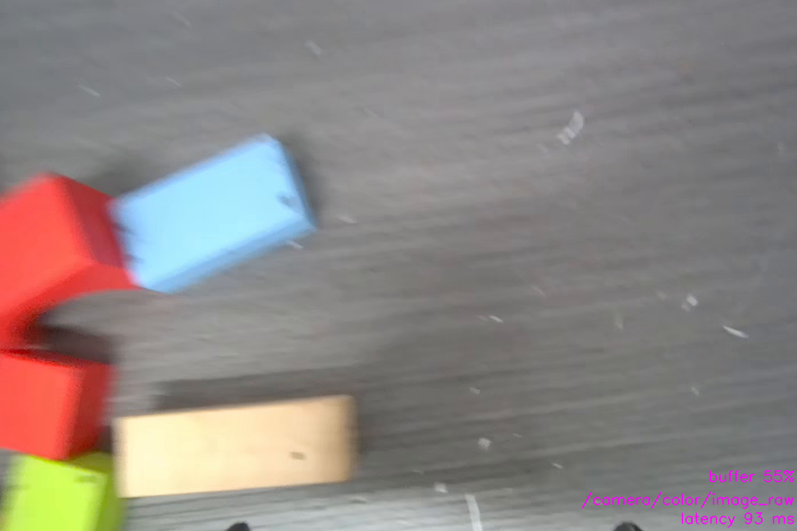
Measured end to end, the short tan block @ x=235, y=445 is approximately 8 cm.
